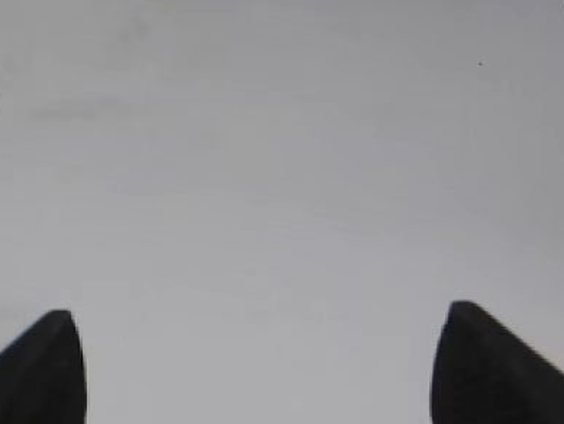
How distant is the surface at (234, 418) from the surface at (400, 241)?
A. 21.7 centimeters B. 13.8 centimeters
-> B.
How distant is the surface at (373, 421) from the surface at (406, 206)?
A. 13.2 centimeters B. 7.0 centimeters
-> A.
How distant is the surface at (486, 267) from the surface at (339, 238)?
A. 8.1 centimeters B. 3.2 centimeters C. 5.1 centimeters
-> A.
Depth to the surface at (400, 241), please.
A. 14.3 centimeters B. 65.6 centimeters C. 23.8 centimeters D. 39.5 centimeters
-> D.
The surface at (486, 267) — depth?
A. 92.7 centimeters B. 60.2 centimeters C. 142.7 centimeters D. 39.1 centimeters
-> D.
Depth of the surface at (406, 206) from the viewer?
A. 41.1 centimeters B. 71.5 centimeters
-> A.
